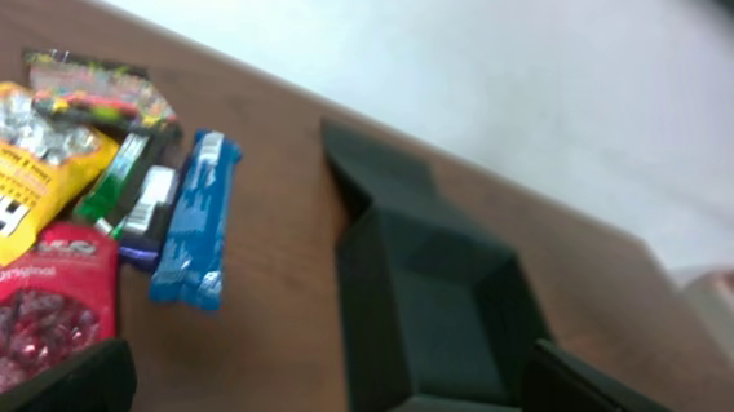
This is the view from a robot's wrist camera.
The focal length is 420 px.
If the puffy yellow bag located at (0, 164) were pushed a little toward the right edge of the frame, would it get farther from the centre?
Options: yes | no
no

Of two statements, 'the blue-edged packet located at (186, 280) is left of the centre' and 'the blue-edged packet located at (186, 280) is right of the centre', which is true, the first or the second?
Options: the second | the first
the first

